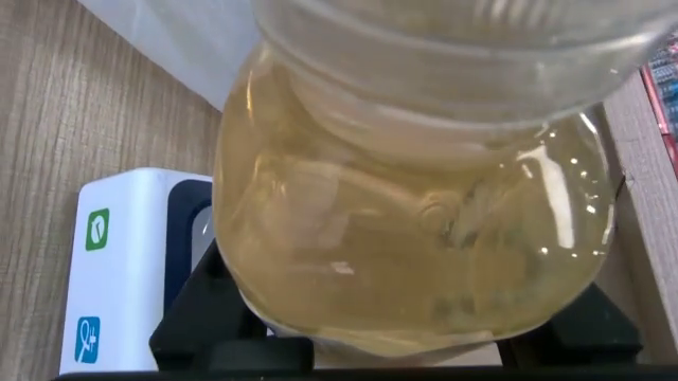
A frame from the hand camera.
The point at column 37, row 158 — depth? Tell me briefly.
The camera is 0.151 m from the point at column 37, row 158.
I'm trying to figure out if the wooden counter located at column 64, row 106 or the white shopping bag located at column 181, row 31 is closer to the camera. Which? Tell me briefly.
Pretty sure it's the wooden counter.
What's the depth to the point at column 116, row 96? Tell me briefly.
Depth: 0.185 m.
how far away is the white-and-blue scanner located at column 121, row 264 from the camera in this shot
Tell me briefly.
Estimated at 0.134 m.
Depth of the point at column 665, row 303 from the viewer? Tell me briefly.
I'd estimate 0.217 m.
Say how far the white-and-blue scanner located at column 121, row 264 is from the white shopping bag located at column 181, row 31. Tell me briefly.
Looks like 0.136 m.
how far away is the point at column 131, row 83 from the camera in this shot
Tell me briefly.
Depth: 0.195 m.
